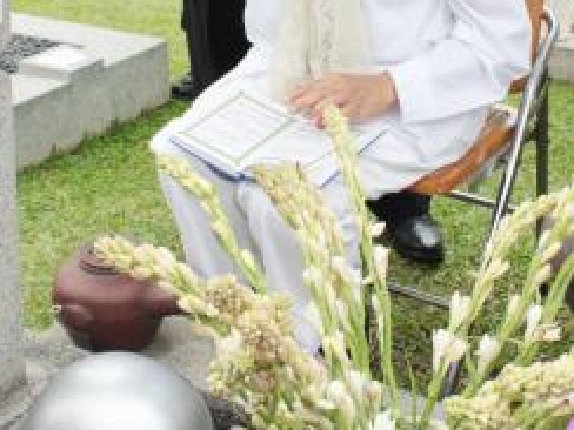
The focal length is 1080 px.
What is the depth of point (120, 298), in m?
2.607
